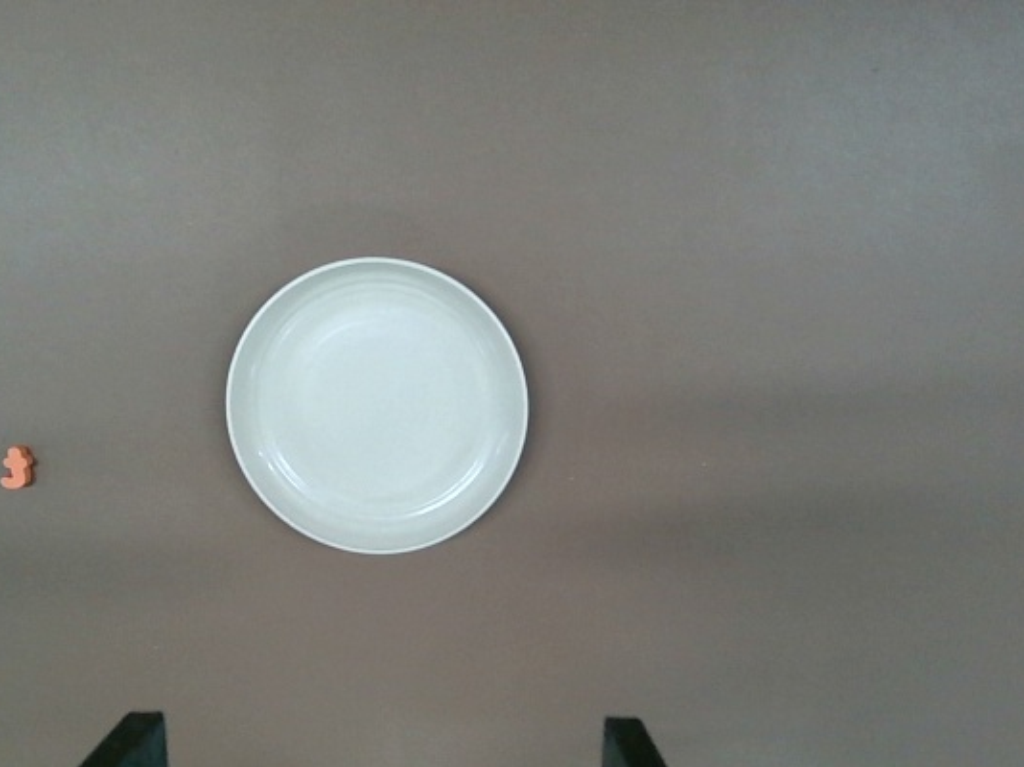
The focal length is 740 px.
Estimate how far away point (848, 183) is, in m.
0.471
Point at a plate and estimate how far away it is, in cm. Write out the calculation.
Pixel: (378, 397)
Endpoints: (227, 405), (526, 405)
Size in pixels = 526 − 227 = 299 px
Real size ≈ 19.7 cm
Depth = focal length × real size / size in pixels = 740 × 19.7 / 299 = 48.8 cm
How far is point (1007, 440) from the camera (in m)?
0.514
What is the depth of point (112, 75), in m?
0.456
